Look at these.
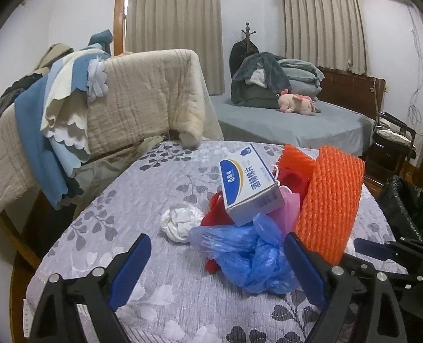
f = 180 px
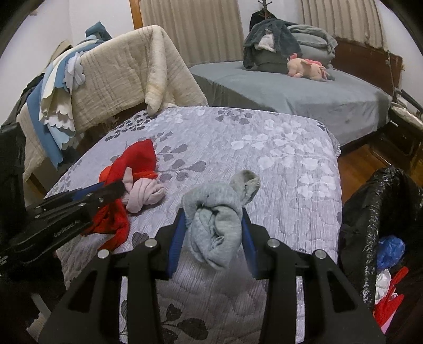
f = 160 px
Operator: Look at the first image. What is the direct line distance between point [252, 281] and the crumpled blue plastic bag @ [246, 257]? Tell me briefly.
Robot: approx 26 millimeters
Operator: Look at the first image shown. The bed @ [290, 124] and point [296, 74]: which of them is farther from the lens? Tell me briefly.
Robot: point [296, 74]
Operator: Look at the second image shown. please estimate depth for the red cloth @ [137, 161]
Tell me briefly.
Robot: Roughly 196 millimeters from the viewpoint.
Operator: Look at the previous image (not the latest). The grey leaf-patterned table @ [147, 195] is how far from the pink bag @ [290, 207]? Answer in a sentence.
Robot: I'd say 242 millimeters.
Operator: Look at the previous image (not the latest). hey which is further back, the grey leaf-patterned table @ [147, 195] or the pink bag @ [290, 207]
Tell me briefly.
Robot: The grey leaf-patterned table, by depth.
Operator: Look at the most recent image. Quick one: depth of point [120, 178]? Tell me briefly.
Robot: Looks like 164 millimeters.
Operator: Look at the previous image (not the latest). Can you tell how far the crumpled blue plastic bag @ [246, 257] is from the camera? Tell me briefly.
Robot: Around 156 millimeters.
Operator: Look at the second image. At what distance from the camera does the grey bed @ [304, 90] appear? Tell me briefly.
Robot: Maybe 606 millimeters.
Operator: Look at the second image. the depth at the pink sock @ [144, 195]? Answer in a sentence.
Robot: The camera is 175 millimeters from the pink sock @ [144, 195].
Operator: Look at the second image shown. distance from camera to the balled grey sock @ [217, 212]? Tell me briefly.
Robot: Estimated at 104 millimeters.
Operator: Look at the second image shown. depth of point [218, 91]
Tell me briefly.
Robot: Close to 951 millimeters.
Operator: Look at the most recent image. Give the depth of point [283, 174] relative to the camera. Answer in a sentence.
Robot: I'd say 201 millimeters.
